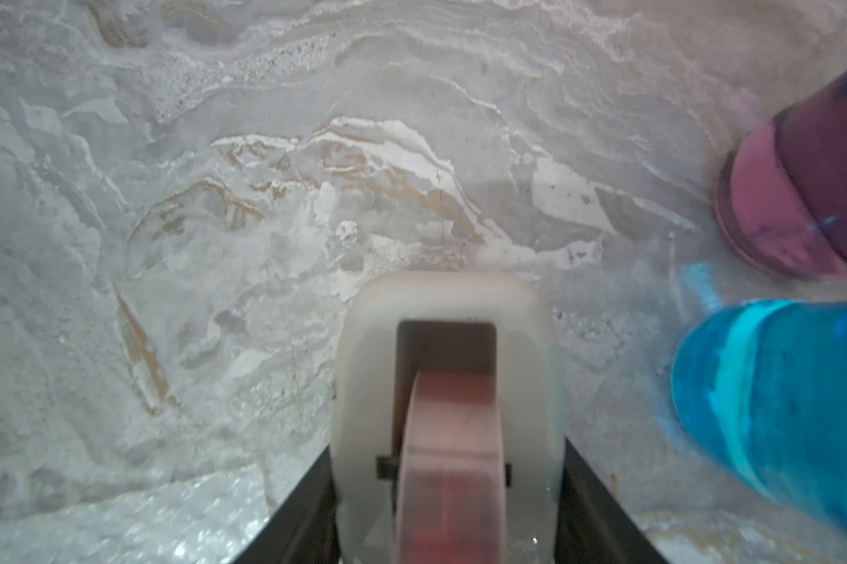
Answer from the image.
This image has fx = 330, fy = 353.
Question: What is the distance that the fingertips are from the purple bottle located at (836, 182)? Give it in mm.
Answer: Distance from the claw tips to the purple bottle located at (836, 182) is estimated at 120 mm.

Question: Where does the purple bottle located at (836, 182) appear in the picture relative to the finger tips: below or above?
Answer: In the picture, the purple bottle located at (836, 182) is above the finger tips.

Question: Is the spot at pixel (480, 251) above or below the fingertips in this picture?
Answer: In the picture, the spot at pixel (480, 251) is above the fingertips.

